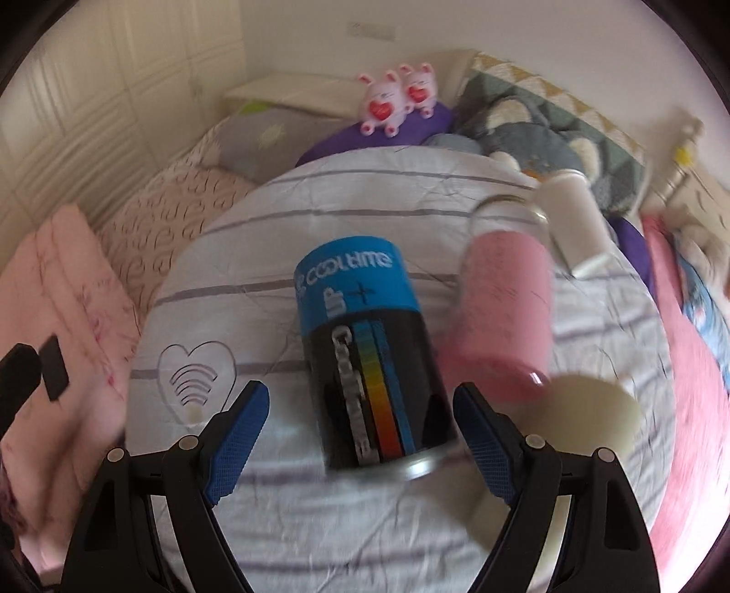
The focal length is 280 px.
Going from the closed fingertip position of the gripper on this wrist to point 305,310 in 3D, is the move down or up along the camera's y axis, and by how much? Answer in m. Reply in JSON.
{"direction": "up", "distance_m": 0.038}

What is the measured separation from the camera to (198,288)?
0.18 meters

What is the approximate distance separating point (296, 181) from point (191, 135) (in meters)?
1.72

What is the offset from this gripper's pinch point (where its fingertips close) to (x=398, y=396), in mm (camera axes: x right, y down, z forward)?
(14, -5, -26)

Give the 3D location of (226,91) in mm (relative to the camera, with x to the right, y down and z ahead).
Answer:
(-843, -1412, 1224)

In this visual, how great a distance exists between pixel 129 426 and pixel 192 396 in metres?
0.07

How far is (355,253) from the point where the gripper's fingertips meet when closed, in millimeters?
65

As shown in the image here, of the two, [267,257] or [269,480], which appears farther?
[267,257]

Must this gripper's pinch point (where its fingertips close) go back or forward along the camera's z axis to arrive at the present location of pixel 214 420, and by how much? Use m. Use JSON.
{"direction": "back", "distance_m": 0.047}

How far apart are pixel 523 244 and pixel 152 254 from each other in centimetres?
98.0

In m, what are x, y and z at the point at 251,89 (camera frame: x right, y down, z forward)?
(-0.539, -1.121, 0.998)

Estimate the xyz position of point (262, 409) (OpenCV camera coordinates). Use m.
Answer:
(-0.039, 0.039, 0.106)

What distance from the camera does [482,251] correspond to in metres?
0.15

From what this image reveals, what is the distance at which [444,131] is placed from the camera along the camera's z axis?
676 mm

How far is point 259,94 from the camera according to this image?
946 mm

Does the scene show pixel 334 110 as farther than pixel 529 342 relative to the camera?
Yes

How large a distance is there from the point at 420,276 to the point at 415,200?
0.09 metres

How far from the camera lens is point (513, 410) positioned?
157 millimetres

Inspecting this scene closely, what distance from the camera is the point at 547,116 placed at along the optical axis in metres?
0.53

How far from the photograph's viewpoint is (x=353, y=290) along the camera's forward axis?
12.3 centimetres

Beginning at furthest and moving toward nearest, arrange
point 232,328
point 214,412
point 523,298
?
point 232,328
point 214,412
point 523,298

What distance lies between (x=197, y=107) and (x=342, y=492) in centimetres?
194.4

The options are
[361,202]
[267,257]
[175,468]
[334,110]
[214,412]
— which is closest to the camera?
[175,468]

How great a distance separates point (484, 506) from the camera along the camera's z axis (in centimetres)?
11.2

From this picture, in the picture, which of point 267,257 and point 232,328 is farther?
point 267,257

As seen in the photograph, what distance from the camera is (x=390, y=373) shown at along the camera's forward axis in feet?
0.35

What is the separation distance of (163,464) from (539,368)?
0.15m
